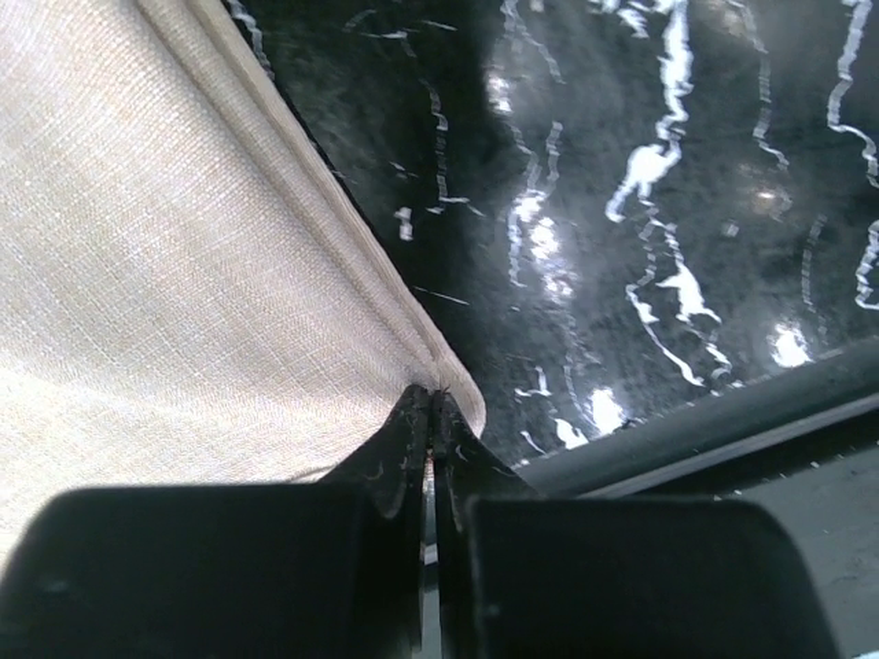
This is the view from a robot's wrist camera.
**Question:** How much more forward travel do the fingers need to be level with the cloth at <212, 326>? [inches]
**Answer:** ~0.5 in

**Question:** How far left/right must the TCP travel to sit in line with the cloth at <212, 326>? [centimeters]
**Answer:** Left: 6.0 cm

